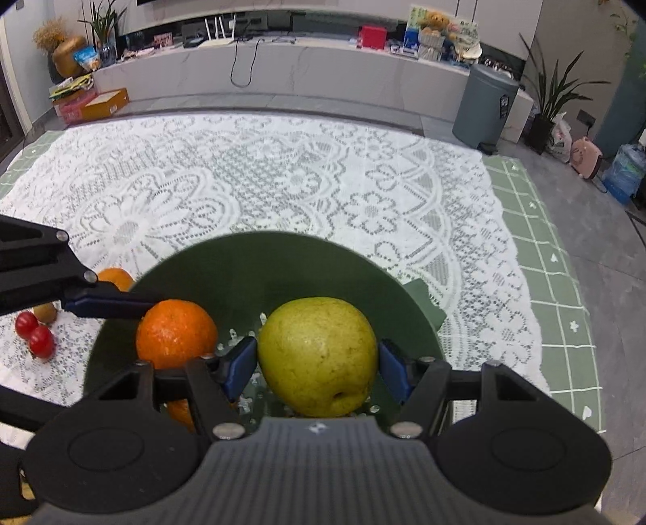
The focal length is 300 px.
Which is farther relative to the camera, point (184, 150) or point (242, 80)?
point (242, 80)

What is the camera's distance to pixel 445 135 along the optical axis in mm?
1324

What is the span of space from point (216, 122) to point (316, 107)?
1139 millimetres

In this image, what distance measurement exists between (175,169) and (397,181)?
29.6 cm

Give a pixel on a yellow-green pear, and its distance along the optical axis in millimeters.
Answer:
[319, 355], 119 millimeters

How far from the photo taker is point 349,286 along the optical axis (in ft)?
0.617

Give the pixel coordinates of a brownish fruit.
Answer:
(45, 312)

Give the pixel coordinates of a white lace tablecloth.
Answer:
(242, 182)

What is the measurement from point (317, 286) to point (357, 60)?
152.0 cm

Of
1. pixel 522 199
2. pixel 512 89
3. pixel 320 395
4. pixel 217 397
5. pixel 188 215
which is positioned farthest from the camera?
pixel 512 89

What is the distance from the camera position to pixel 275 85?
1.420 m

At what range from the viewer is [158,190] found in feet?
1.105

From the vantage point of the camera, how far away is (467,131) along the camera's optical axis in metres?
1.248

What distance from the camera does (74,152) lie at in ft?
1.375

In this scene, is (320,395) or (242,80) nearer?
(320,395)

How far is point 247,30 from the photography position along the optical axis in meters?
1.334

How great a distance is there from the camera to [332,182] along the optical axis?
352 mm

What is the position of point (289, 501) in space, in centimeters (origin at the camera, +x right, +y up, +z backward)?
(-0.4, -3.4, -3.6)

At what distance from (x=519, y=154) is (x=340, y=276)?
1719 millimetres

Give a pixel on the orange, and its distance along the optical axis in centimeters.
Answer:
(176, 335), 12.7 centimeters

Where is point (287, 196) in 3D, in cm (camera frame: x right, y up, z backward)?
(-3.4, 8.4, -33.2)
